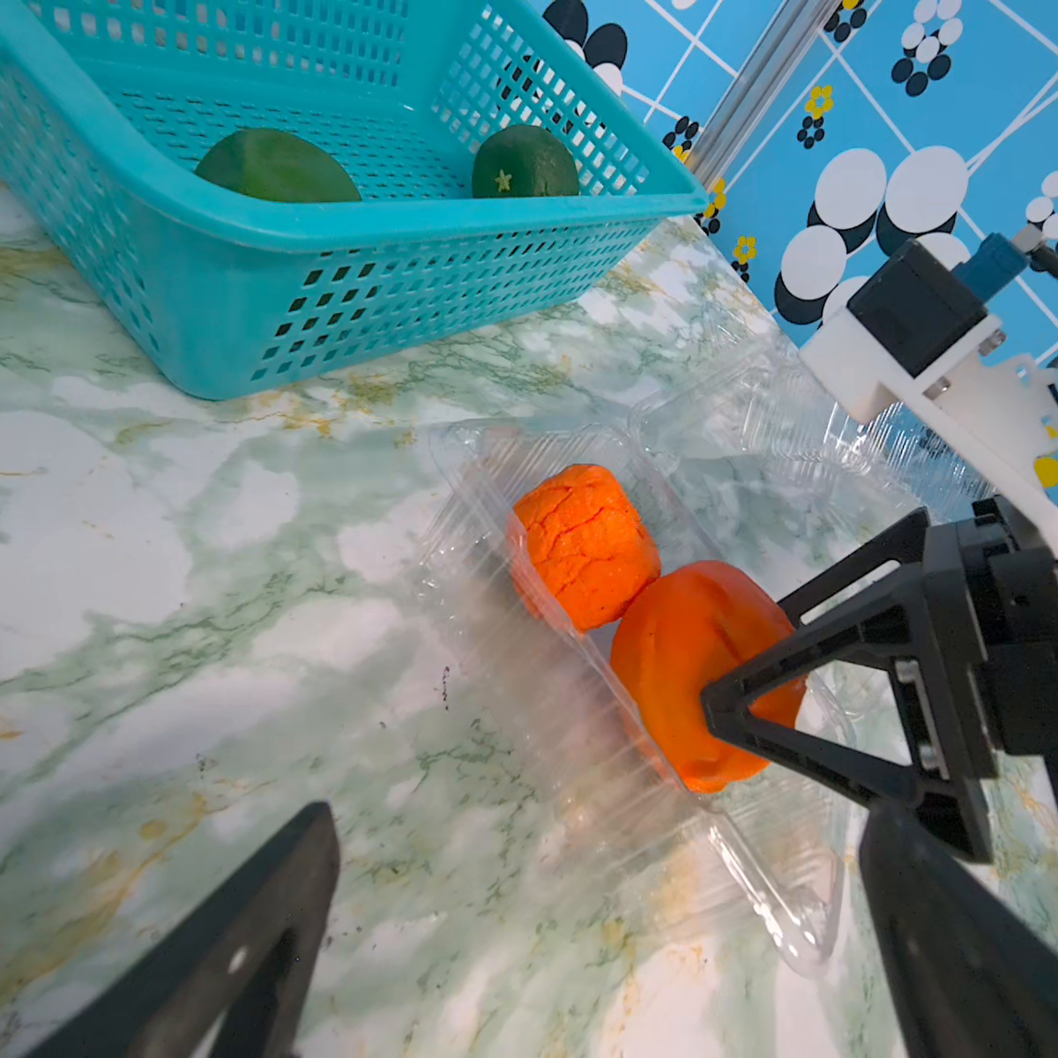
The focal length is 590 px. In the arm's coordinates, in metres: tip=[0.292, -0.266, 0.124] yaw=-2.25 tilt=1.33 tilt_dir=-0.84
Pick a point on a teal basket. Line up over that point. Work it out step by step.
Teal basket: at (93, 93)
Going straight down, the gripper lands at: (368, 967)
Gap right in the picture ≈ -0.137 m
Gap up in the picture ≈ 0.128 m
Picture right, in the arm's axes = (cos(yaw), sin(yaw)) = (cos(-2.25), sin(-2.25)) = (-0.628, -0.778)
Picture up, in the arm's axes = (-sin(yaw), cos(yaw)) = (0.778, -0.628)
Move = gap right × picture right + gap up × picture up = -0.137 × (-0.628, -0.778) + 0.128 × (0.778, -0.628) = (0.186, 0.026) m
New position = tip + move = (0.292, -0.266) + (0.186, 0.026) = (0.478, -0.240) m
Length of the move = √(0.186² + 0.026²) = 0.188 m
Lined up to begin with (within 0.02 m)? 0.188 ≥ 0.02, so no
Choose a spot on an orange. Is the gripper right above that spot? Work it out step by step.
Orange: at (704, 619)
Going straight down, the gripper lands at: (368, 967)
Gap right in the picture ≈ 0.083 m
Gap up in the picture ≈ 0.101 m
Picture right, in the arm's axes = (cos(yaw), sin(yaw)) = (cos(-2.25), sin(-2.25)) = (-0.628, -0.778)
Picture up, in the arm's axes = (-sin(yaw), cos(yaw)) = (0.778, -0.628)
Move = gap right × picture right + gap up × picture up = 0.083 × (-0.628, -0.778) + 0.101 × (0.778, -0.628) = (0.026, -0.128) m
New position = tip + move = (0.292, -0.266) + (0.026, -0.128) = (0.318, -0.394) m
Length of the move = √(0.026² + (-0.128)²) = 0.131 m
Lined up (within 0.02 m)? 0.131 ≥ 0.02, so no
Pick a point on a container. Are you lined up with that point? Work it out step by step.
Container: at (756, 839)
Going straight down, the gripper lands at: (368, 967)
Gap right in the picture ≈ 0.155 m
Gap up in the picture ≈ 0.057 m
Picture right, in the arm's axes = (cos(yaw), sin(yaw)) = (cos(-2.25), sin(-2.25)) = (-0.628, -0.778)
Picture up, in the arm's axes = (-sin(yaw), cos(yaw)) = (0.778, -0.628)
Move = gap right × picture right + gap up × picture up = 0.155 × (-0.628, -0.778) + 0.057 × (0.778, -0.628) = (-0.053, -0.156) m
New position = tip + move = (0.292, -0.266) + (-0.053, -0.156) = (0.239, -0.422) m
Length of the move = √((-0.053)² + (-0.156)²) = 0.165 m
Lined up (within 0.02 m)? 0.165 ≥ 0.02, so no
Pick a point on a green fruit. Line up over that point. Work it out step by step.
Green fruit: at (263, 163)
Going straight down, the gripper lands at: (368, 967)
Gap right in the picture ≈ -0.123 m
Gap up in the picture ≈ 0.211 m
Picture right, in the arm's axes = (cos(yaw), sin(yaw)) = (cos(-2.25), sin(-2.25)) = (-0.628, -0.778)
Picture up, in the arm's axes = (-sin(yaw), cos(yaw)) = (0.778, -0.628)
Move = gap right × picture right + gap up × picture up = -0.123 × (-0.628, -0.778) + 0.211 × (0.778, -0.628) = (0.241, -0.037) m
New position = tip + move = (0.292, -0.266) + (0.241, -0.037) = (0.533, -0.303) m
Length of the move = √(0.241² + (-0.037)²) = 0.244 m
Lined up to begin with (within 0.02 m)? 0.244 ≥ 0.02, so no
